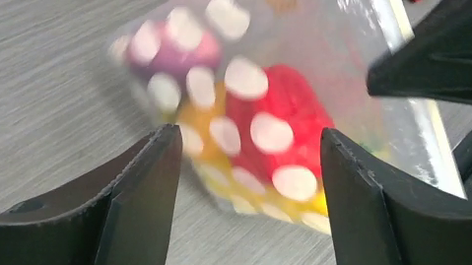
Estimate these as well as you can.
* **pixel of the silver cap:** not in frame
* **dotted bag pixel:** (266, 73)
